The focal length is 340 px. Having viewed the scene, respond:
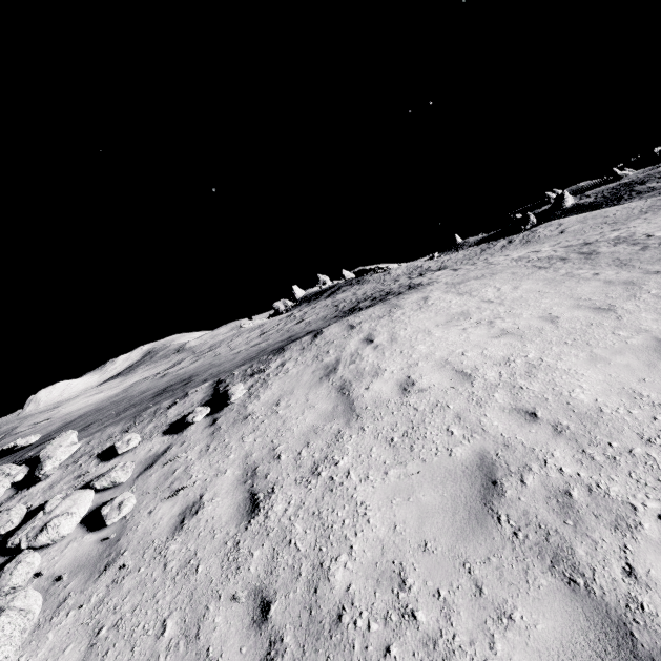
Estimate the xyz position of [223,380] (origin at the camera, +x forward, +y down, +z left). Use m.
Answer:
(8.99, 1.36, 2.87)

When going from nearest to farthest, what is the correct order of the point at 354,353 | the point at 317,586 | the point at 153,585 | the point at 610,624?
the point at 610,624 → the point at 317,586 → the point at 153,585 → the point at 354,353

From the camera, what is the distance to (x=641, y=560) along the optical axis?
2.90m

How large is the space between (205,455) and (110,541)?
1741 mm

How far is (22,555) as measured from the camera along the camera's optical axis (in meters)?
4.84

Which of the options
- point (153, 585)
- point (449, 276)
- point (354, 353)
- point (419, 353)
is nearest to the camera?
point (153, 585)

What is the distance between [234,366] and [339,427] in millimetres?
6526

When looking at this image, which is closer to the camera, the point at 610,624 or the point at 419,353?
the point at 610,624

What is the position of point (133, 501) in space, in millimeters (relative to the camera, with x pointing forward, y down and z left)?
(5298, 2710, 3108)

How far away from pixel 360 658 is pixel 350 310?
49.3ft

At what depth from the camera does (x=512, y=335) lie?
24.2 ft

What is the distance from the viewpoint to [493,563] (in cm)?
320

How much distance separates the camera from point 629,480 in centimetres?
356

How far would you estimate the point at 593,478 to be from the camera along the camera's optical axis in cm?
369

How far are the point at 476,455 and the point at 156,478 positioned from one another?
5351mm

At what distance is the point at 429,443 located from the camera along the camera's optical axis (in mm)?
4825

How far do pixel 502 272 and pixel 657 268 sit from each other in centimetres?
476

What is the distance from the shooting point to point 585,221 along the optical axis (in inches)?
1058

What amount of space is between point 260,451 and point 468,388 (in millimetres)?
3719

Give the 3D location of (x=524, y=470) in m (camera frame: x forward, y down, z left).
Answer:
(4.02, 1.67, -2.31)

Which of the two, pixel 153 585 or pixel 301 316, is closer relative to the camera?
pixel 153 585

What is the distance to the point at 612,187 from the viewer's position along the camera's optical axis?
186ft

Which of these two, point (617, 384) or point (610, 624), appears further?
point (617, 384)
